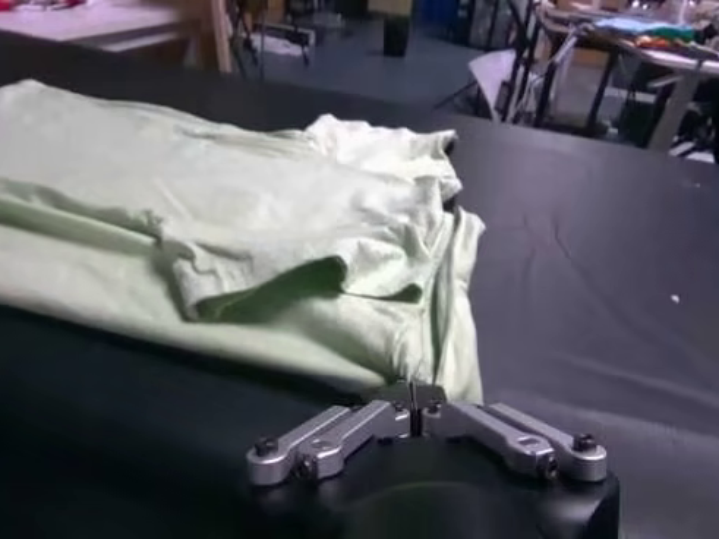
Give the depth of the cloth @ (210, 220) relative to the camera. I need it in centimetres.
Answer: roughly 34.2 cm
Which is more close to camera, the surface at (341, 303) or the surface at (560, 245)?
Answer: the surface at (341, 303)
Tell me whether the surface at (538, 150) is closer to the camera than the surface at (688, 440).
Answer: no
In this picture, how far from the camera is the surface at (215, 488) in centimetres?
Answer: roughly 20.1 cm
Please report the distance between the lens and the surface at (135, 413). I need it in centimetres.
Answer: roughly 23.0 cm
